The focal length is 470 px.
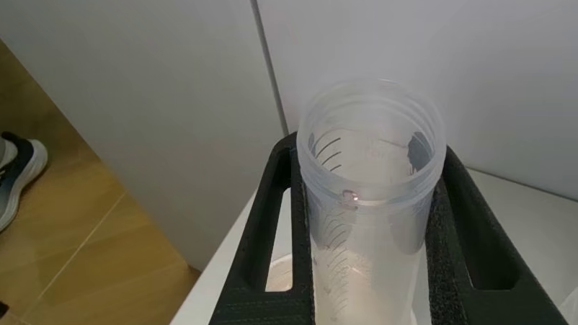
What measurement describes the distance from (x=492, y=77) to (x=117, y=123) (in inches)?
19.59

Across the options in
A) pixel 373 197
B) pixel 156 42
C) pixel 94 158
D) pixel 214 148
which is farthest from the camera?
pixel 94 158

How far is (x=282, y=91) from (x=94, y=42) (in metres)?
0.217

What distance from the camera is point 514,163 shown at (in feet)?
0.996

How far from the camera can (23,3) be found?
0.487m

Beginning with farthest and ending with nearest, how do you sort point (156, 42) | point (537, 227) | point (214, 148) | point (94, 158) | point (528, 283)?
point (94, 158), point (214, 148), point (156, 42), point (537, 227), point (528, 283)

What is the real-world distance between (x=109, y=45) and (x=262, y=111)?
0.173 meters

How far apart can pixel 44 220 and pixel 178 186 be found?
79.7 centimetres

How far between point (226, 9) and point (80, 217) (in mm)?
1118

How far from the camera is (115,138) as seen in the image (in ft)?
2.215

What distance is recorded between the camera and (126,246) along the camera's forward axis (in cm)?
120.8

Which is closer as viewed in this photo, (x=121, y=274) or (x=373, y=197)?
(x=373, y=197)

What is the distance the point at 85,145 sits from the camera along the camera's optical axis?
1.444m

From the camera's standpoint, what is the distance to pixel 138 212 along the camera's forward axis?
1.263m

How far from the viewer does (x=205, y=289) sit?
1.043 ft

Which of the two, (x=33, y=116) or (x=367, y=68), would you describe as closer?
(x=367, y=68)

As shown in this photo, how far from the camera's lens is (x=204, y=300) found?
313 millimetres

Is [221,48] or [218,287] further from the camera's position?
[221,48]

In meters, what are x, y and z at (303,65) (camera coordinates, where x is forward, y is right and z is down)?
(0.340, 0.011, -0.071)

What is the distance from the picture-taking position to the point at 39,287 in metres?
1.194

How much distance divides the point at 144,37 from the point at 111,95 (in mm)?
163

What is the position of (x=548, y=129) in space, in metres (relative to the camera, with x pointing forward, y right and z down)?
(0.268, 0.157, -0.020)

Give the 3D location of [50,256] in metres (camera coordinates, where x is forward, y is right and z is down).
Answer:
(1.243, -0.610, 0.243)
